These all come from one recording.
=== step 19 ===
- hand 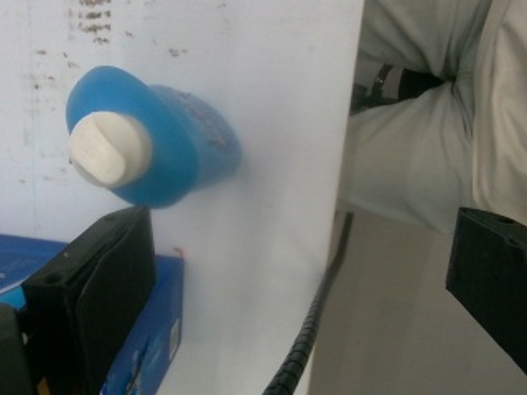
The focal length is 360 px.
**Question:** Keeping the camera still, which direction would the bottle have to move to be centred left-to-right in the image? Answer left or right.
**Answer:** right

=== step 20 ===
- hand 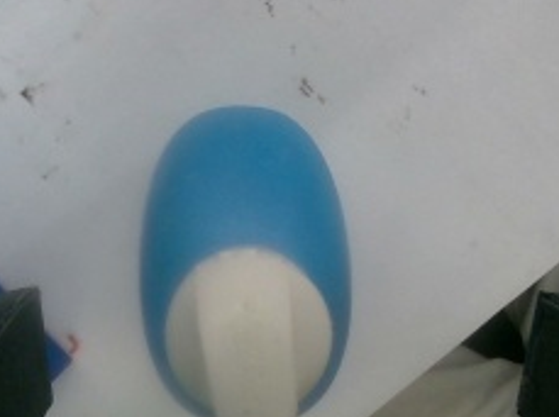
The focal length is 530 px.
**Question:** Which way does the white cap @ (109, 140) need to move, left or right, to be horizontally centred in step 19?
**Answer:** right

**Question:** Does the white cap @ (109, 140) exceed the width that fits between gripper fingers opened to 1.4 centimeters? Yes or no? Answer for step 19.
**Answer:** Yes

